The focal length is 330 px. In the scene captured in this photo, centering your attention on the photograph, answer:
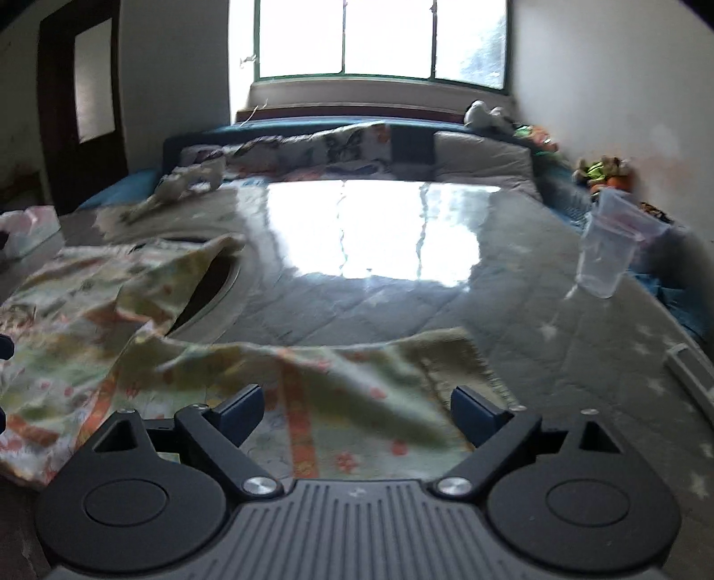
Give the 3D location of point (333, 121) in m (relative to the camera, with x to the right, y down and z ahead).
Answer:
(-0.137, -1.039, 1.622)

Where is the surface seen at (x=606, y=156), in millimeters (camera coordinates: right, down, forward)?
(1315, -808, 1240)

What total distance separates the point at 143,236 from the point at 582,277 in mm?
550

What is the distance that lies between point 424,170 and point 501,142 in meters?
0.506

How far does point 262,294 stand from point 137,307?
108mm

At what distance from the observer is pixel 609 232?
245 mm

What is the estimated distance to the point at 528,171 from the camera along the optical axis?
1594mm

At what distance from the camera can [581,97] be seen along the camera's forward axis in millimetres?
1355

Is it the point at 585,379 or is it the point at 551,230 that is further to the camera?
the point at 551,230

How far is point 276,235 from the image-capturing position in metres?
0.367

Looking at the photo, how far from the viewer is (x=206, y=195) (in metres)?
0.530

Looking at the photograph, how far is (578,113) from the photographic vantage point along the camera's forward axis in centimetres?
143.1

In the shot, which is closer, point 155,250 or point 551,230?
point 155,250

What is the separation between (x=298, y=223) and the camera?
39.5 centimetres

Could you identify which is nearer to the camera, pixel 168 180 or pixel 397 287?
pixel 397 287

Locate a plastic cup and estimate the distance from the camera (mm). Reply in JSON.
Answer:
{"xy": [607, 250], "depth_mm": 252}

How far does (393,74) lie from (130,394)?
8.984 feet

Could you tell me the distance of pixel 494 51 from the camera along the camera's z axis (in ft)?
6.396
